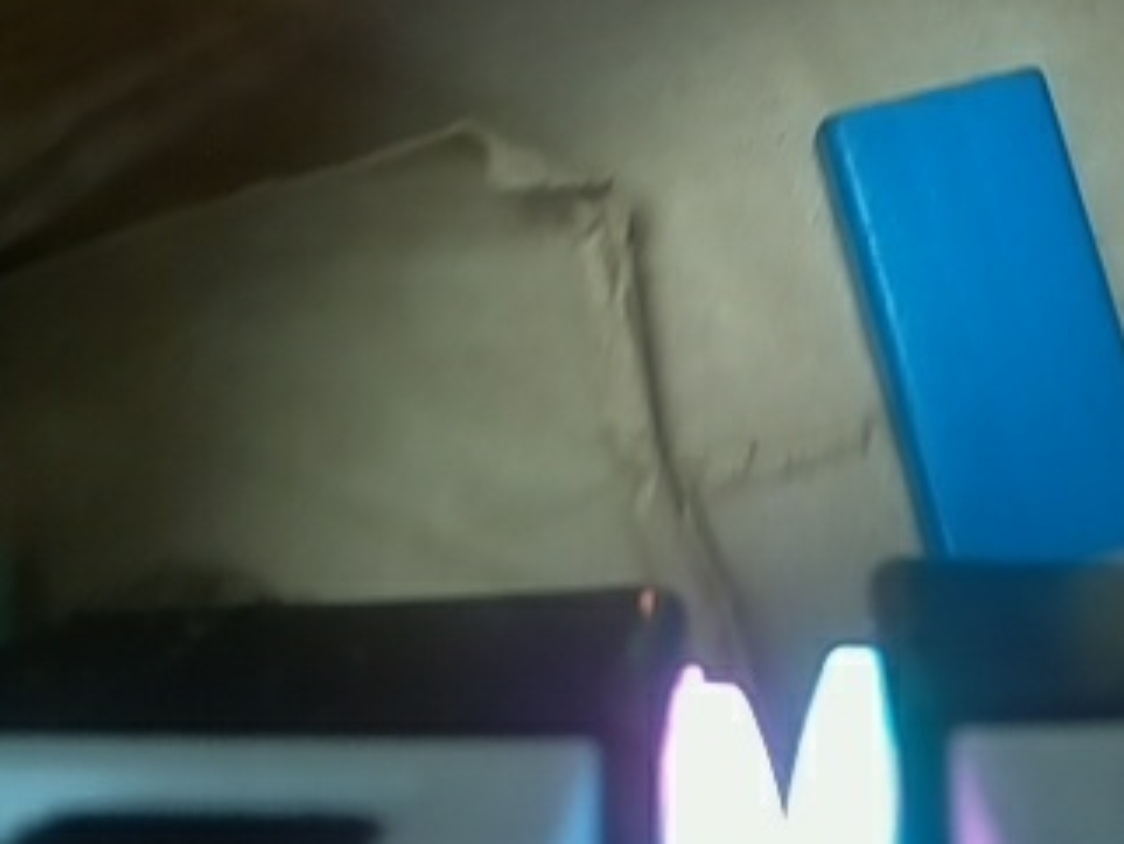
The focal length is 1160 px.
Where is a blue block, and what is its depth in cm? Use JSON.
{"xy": [1034, 464], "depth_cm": 14.3}
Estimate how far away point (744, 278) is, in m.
0.156
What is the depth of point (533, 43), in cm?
15.9
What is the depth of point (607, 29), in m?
0.159
